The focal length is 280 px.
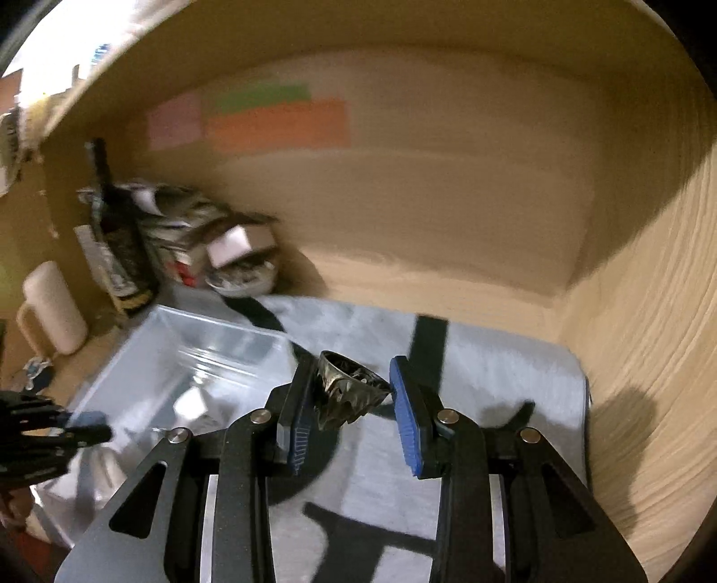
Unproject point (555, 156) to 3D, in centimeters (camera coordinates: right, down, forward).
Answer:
(23.4, -16.0, 21.8)

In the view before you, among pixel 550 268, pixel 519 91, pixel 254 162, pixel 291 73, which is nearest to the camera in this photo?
pixel 519 91

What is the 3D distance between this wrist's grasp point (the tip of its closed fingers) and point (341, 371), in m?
0.028

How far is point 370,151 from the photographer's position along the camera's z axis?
0.959 feet

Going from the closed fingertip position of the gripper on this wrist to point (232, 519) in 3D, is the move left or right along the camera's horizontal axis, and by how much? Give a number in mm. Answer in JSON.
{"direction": "left", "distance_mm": 25}

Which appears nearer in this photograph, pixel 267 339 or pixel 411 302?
pixel 267 339

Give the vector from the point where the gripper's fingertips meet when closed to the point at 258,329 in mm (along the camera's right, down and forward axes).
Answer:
(-78, -9, 95)

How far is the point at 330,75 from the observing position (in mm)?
244

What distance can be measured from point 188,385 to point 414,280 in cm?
31.5

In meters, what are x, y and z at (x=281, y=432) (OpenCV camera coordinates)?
(-0.019, 0.038, 0.069)

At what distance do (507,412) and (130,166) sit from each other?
746 mm

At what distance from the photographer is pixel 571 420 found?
191 mm

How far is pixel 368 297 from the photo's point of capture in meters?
0.410

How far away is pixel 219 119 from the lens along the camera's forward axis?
30.6cm

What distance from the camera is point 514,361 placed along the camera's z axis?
260 millimetres

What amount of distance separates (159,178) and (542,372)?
660 mm

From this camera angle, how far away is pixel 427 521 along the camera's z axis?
6.09 inches

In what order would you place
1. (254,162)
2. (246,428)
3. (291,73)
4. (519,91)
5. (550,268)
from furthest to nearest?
1. (254,162)
2. (550,268)
3. (291,73)
4. (519,91)
5. (246,428)

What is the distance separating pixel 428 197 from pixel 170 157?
1.406 feet

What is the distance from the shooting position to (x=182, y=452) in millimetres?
55

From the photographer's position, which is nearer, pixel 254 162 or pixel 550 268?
pixel 550 268

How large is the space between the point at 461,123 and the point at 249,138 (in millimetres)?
273

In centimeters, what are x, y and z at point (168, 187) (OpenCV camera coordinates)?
(-26.9, -16.3, 32.1)

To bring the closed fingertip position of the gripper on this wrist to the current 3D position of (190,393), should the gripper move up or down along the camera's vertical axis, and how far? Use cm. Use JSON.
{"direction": "down", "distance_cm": 4.9}

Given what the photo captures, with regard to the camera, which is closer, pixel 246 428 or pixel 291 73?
pixel 246 428

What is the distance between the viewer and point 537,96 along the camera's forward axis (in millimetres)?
186

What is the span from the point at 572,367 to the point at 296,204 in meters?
0.401
